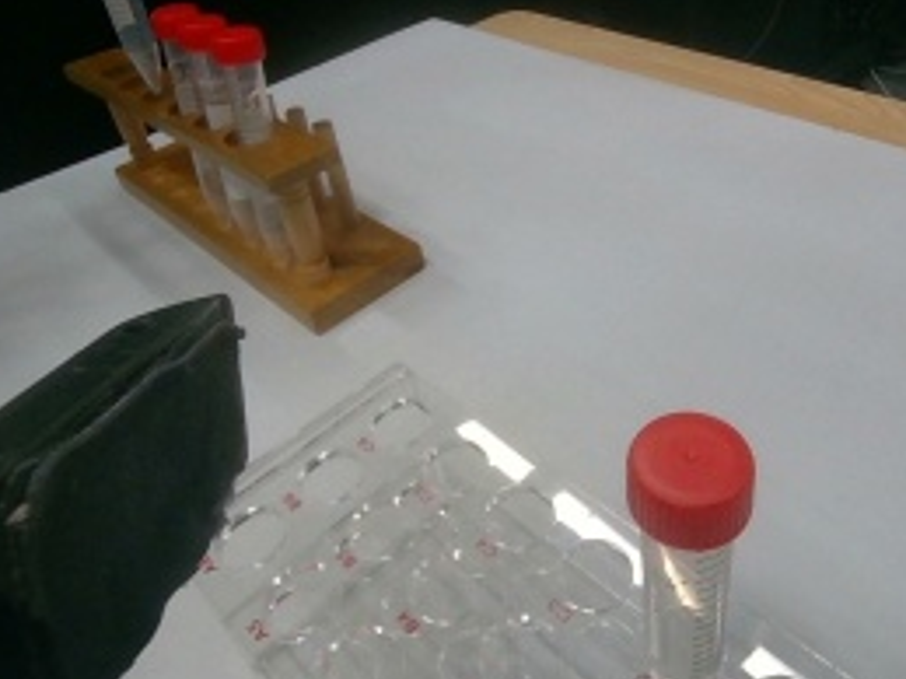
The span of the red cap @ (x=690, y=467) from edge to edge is 2 cm.
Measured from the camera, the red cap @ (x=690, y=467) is 12 cm away.
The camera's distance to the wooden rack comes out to 38 cm.
